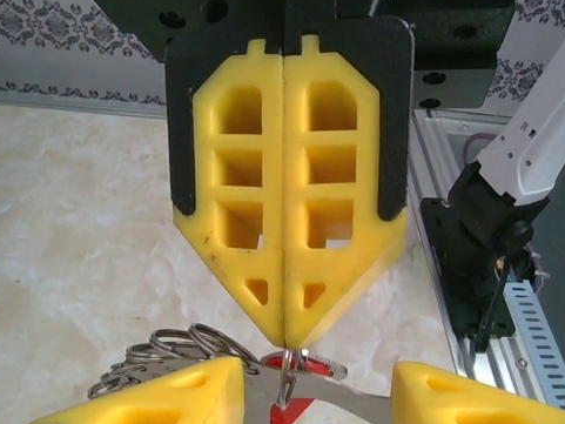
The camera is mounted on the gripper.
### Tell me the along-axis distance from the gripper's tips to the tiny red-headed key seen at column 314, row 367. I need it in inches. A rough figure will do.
1 in from the fingertips.

